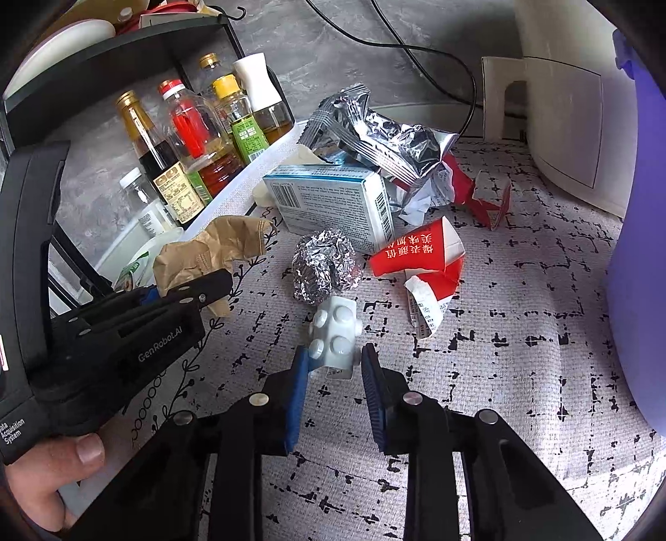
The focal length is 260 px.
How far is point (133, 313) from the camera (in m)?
0.086
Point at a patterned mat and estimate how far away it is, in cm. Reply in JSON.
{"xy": [499, 353], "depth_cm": 11.1}
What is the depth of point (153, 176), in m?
0.278
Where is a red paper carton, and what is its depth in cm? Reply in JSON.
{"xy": [420, 254], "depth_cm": 14.8}
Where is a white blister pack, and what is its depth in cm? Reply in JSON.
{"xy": [335, 333], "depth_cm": 12.4}
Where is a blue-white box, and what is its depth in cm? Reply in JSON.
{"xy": [333, 199], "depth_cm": 16.4}
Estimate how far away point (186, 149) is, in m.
0.265
